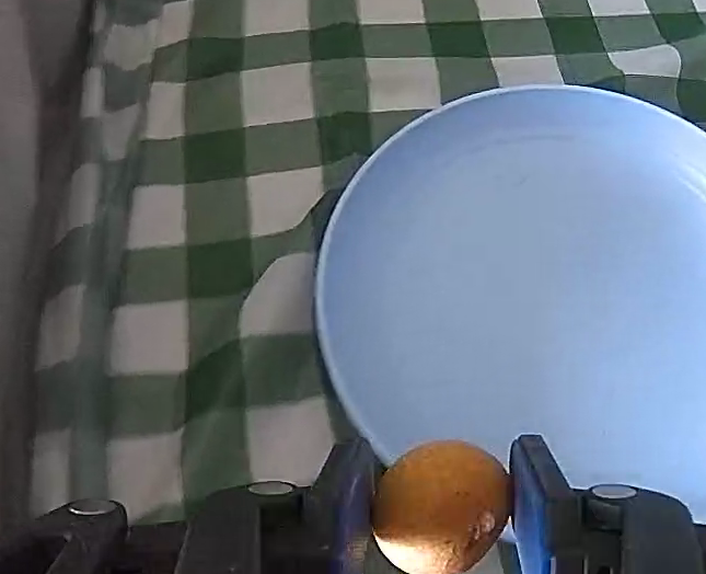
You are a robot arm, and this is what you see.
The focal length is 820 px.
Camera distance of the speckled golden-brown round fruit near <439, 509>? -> 12.9 centimetres.
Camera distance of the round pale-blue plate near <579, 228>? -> 33.0 centimetres.
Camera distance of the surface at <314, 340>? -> 30.8 centimetres.
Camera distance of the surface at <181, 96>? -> 37.9 centimetres.
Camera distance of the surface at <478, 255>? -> 32.7 centimetres.
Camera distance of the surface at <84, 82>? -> 36.1 centimetres.
